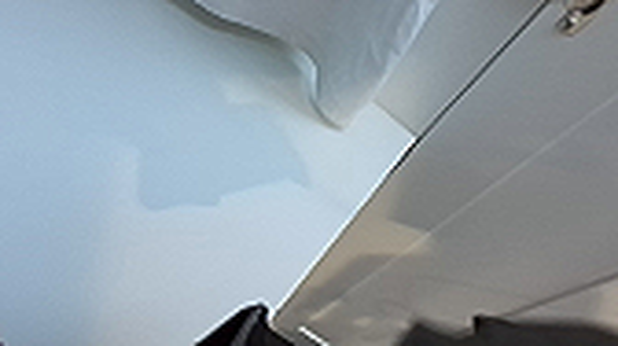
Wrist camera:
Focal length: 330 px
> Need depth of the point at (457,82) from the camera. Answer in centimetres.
I'd estimate 34.2 centimetres.
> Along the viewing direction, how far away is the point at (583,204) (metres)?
That's 0.344 metres.
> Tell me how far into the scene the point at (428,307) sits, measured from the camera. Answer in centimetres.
About 56.5 centimetres from the camera.
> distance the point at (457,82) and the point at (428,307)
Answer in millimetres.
Looks like 392 millimetres.
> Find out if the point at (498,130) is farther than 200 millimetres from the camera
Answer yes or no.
yes
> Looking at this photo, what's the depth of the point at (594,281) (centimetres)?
39.0 centimetres or so.
